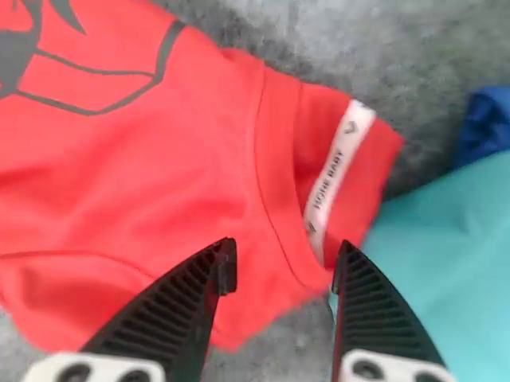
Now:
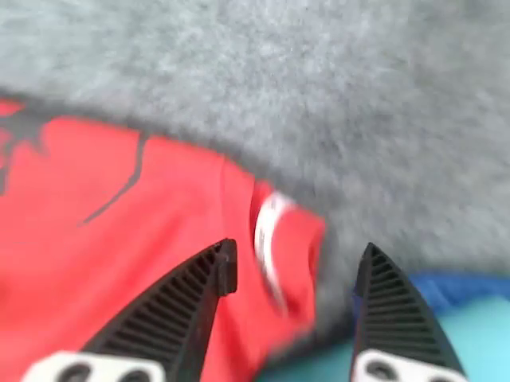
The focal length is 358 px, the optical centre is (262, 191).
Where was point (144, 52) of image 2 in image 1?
out of view
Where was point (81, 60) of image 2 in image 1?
out of view
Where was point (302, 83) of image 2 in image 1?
out of view
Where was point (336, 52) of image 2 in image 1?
out of view
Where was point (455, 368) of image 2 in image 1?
on the gripper
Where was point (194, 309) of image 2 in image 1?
on the gripper
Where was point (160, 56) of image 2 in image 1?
out of view
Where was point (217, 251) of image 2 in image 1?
on the gripper
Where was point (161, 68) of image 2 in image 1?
out of view
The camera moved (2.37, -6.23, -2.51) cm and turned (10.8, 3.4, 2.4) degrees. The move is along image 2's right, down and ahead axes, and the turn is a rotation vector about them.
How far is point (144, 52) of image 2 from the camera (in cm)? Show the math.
In image 1: out of view, so can't triangulate
Estimated depth ≈ 16.0 cm
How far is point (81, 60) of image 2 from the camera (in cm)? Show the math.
In image 1: out of view, so can't triangulate
Estimated depth ≈ 15.9 cm
